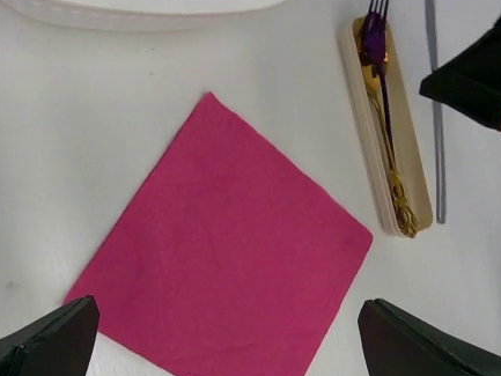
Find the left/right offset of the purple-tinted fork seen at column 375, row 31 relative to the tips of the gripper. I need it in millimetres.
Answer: Maybe 128 mm right.
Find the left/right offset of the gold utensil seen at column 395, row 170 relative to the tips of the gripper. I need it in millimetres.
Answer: Maybe 152 mm right.
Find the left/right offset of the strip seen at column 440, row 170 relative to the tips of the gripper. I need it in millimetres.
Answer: Maybe 213 mm right.
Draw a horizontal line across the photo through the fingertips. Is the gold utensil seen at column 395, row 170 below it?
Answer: Nope.
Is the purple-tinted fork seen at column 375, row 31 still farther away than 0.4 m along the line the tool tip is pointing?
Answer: nope
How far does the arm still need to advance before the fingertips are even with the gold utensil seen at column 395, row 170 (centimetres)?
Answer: Estimated 24.8 cm.
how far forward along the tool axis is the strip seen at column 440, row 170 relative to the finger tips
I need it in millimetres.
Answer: 279 mm.
